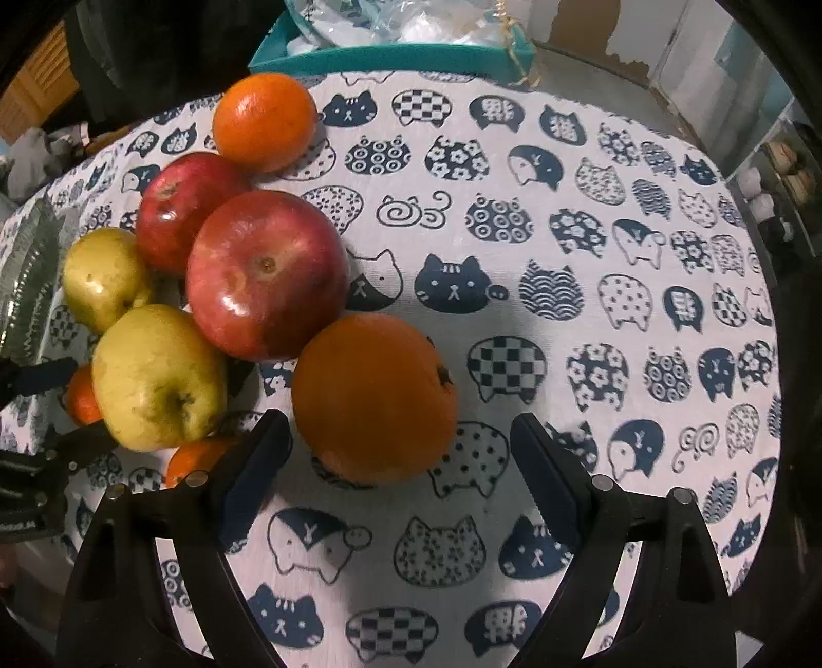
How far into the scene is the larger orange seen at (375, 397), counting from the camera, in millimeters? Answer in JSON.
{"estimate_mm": 92}
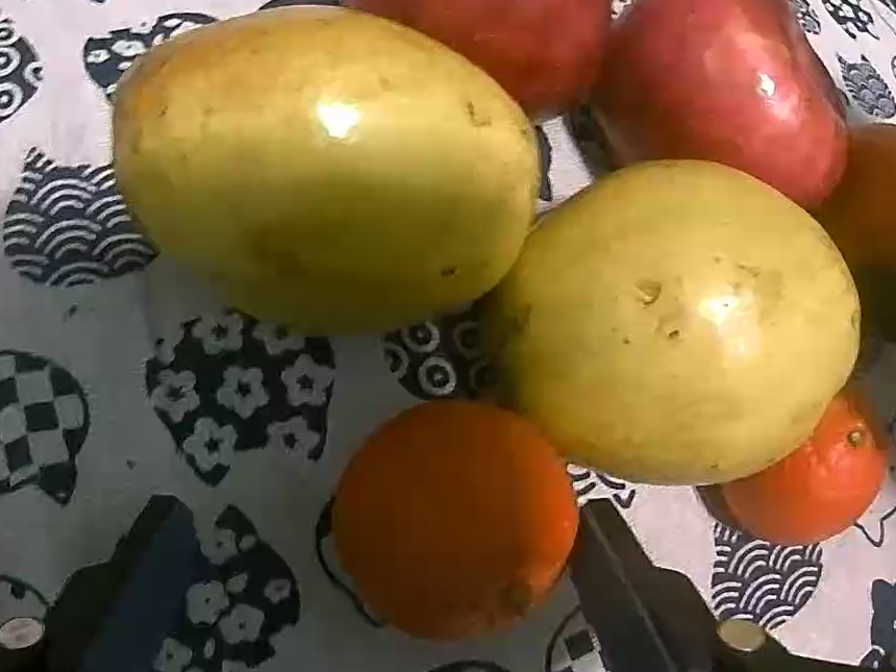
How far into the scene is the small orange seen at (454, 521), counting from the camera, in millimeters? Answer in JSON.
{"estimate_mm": 97}
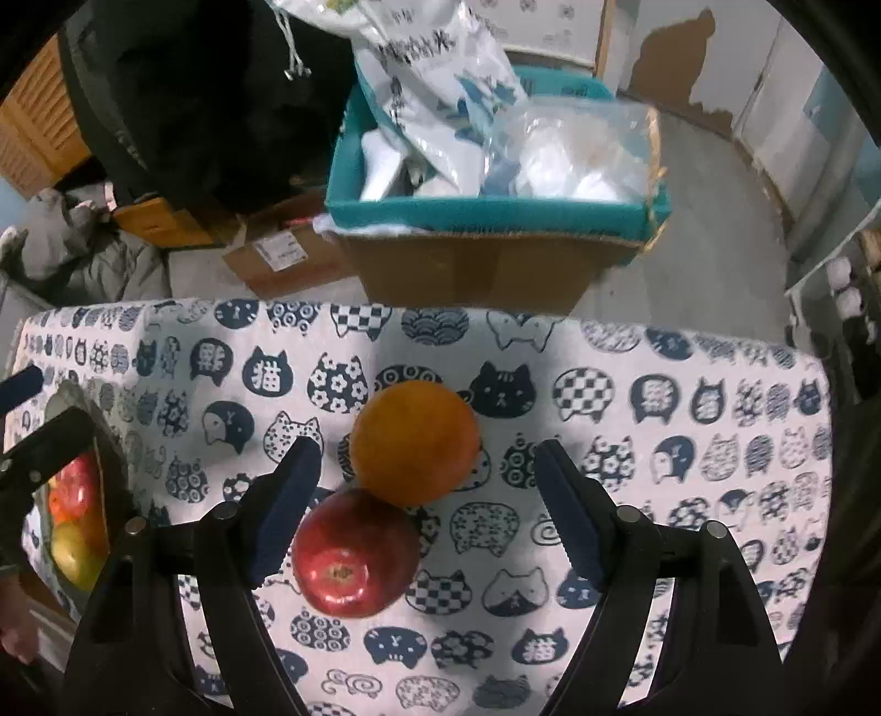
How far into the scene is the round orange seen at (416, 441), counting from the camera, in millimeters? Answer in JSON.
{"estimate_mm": 144}
